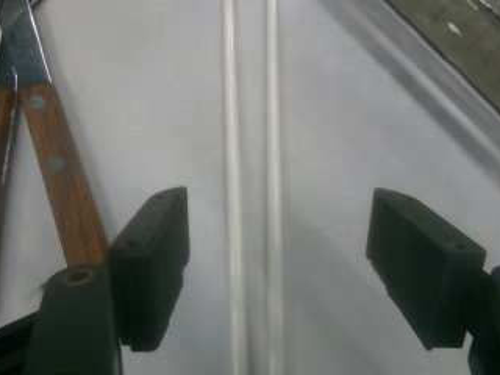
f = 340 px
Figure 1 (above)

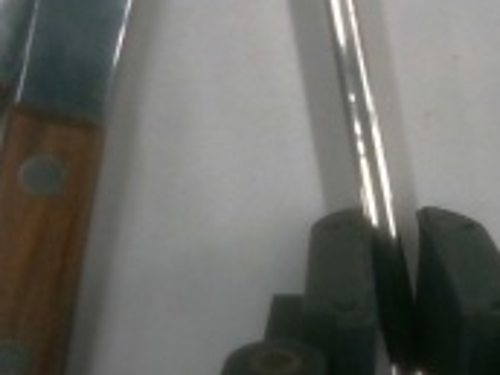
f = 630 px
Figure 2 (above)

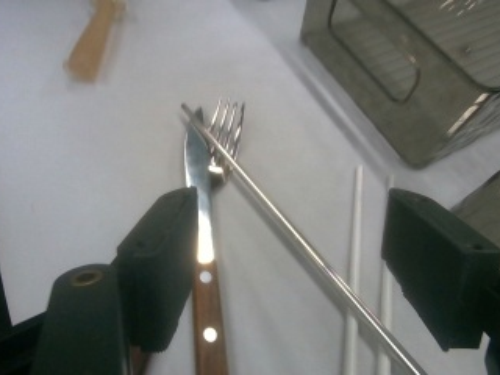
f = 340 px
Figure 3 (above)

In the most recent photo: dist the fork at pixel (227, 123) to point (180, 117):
32 mm
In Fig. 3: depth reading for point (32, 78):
243 mm
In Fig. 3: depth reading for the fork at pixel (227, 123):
235 mm
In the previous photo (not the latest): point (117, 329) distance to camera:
109 mm
